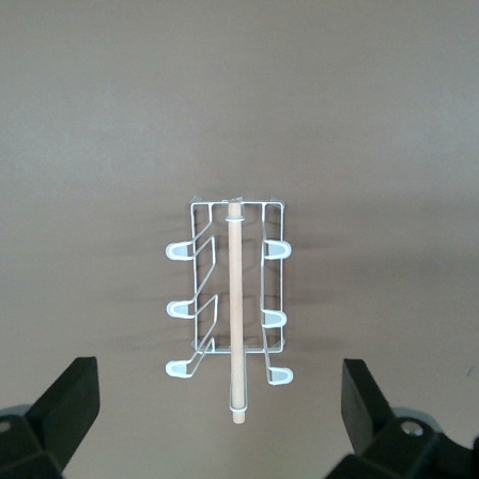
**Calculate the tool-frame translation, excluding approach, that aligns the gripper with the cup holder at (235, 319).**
Left by 1 mm; down by 62 mm.

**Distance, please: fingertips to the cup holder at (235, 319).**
286 mm.

